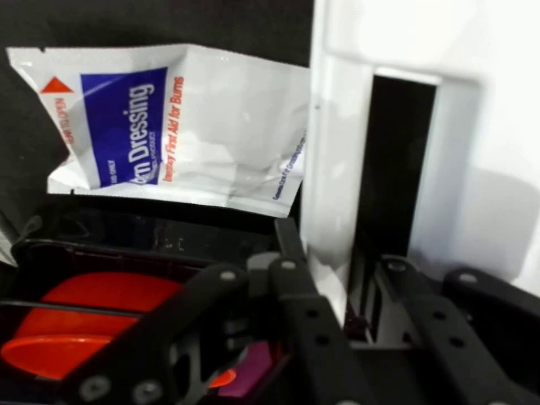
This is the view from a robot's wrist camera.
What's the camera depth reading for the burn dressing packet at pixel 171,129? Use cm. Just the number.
20.3
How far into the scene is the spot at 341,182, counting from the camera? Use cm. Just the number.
13.5
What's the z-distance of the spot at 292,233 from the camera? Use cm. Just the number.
15.2
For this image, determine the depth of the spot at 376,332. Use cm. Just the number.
12.9
